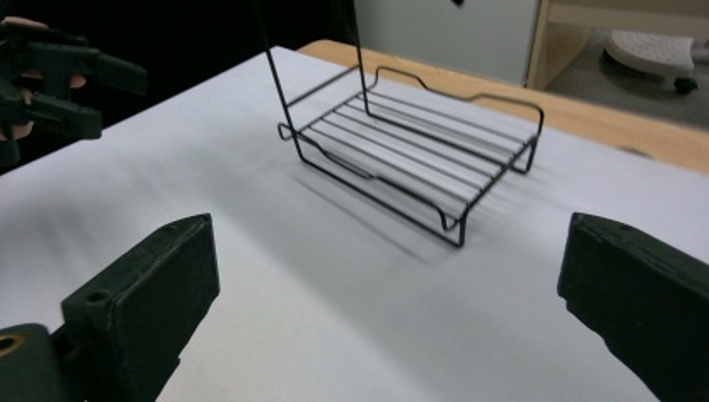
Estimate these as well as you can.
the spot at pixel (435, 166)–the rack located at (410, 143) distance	0.047 m
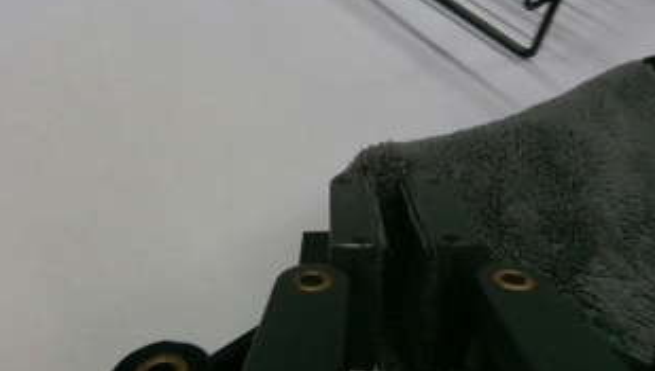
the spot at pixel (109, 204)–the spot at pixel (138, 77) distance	0.065 m
